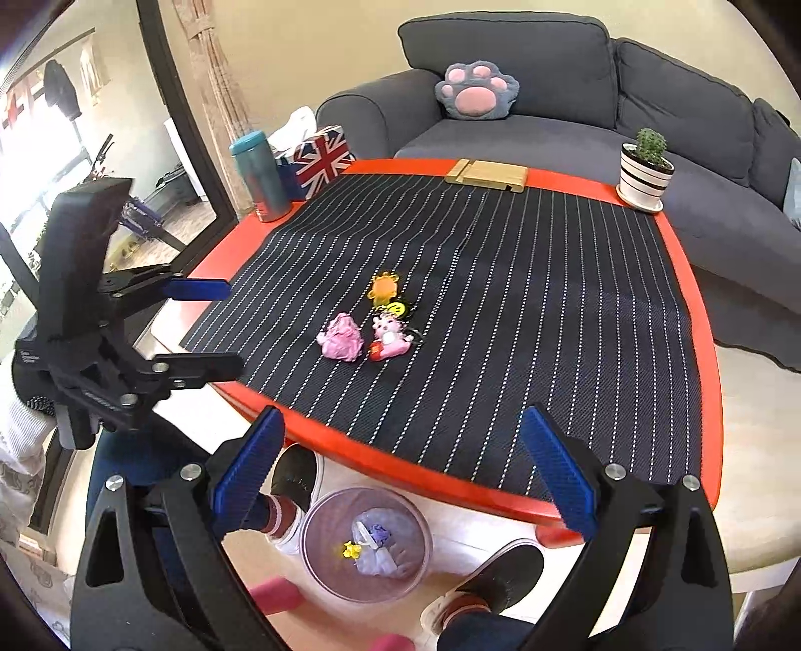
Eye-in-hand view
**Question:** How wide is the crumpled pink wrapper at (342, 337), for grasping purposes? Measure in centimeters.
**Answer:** 3.9 centimeters

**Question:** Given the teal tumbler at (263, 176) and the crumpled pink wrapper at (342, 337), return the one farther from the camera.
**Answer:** the teal tumbler

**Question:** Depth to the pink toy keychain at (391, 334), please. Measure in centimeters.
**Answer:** 26.5 centimeters

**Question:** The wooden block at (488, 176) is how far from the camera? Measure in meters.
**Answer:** 0.437 meters

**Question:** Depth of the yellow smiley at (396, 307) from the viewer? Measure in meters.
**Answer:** 0.294 meters

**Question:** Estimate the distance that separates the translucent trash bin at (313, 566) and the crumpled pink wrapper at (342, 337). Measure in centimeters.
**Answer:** 40.4 centimeters

